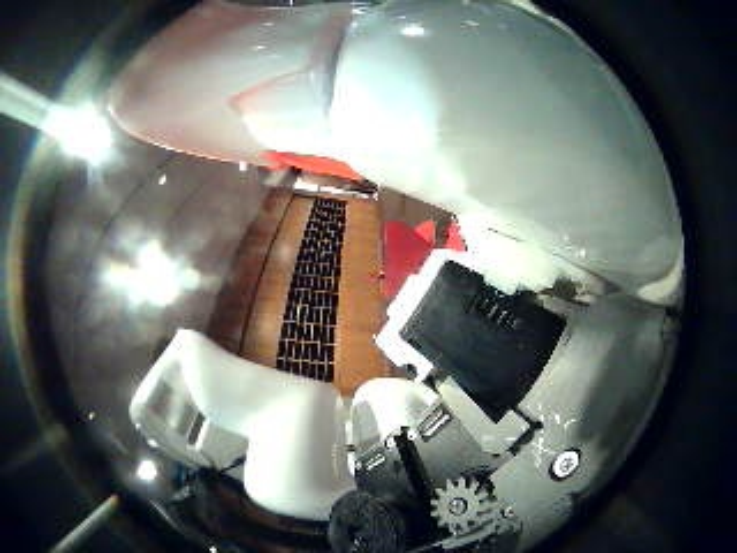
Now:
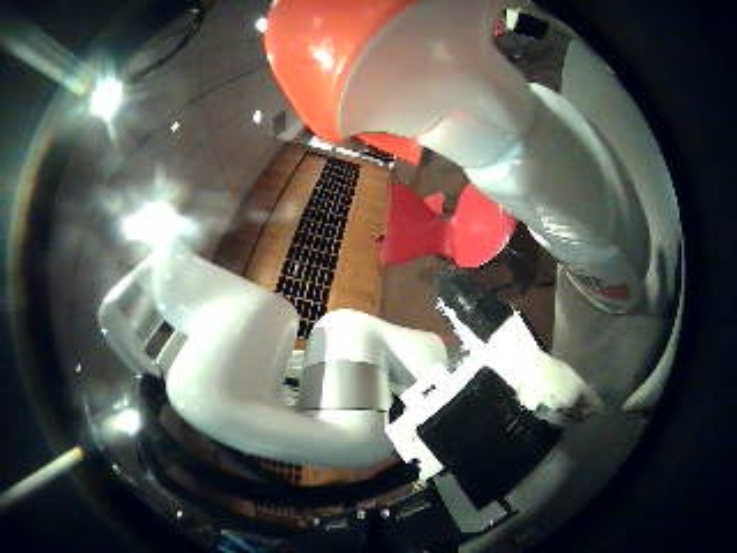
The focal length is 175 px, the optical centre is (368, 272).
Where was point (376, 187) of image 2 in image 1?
[365, 221]
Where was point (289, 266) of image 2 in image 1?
[290, 310]
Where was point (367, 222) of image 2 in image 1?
[361, 256]
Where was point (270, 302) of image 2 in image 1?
[323, 396]
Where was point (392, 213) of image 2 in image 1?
[389, 250]
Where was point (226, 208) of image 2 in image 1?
[222, 258]
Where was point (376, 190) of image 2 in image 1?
[365, 224]
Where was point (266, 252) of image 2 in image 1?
[266, 298]
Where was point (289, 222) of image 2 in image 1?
[285, 265]
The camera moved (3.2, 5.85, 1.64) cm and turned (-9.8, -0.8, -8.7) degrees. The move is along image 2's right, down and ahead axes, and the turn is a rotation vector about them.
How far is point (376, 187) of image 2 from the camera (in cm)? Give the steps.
Same point in image 1: (365, 221)
Lens distortion: small
With the camera's turn undone = (365, 221) rotated by (9.8, 0.8, 8.7) degrees = (378, 187)
Disparity in x = 378 - 376 = 2 px, too small to triangulate
Estimated depth: about 378.7 cm
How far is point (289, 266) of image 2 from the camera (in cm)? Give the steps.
Same point in image 1: (290, 310)
Lens distortion: small
With the camera's turn undone = (290, 310) rotated by (9.8, 0.8, 8.7) degrees = (292, 268)
Disparity in x = 292 - 289 = 3 px, too small to triangulate
Estimated depth: about 269.1 cm
